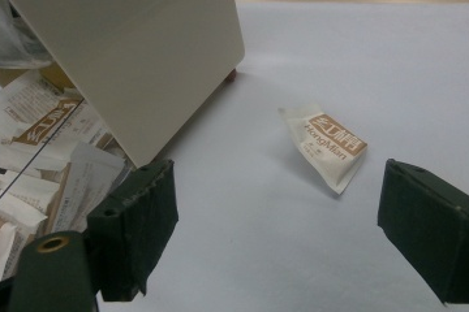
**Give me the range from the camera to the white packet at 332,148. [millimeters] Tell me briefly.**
The depth of the white packet at 332,148 is 191 mm.

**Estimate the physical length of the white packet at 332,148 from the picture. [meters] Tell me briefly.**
The length of the white packet at 332,148 is about 0.061 m.

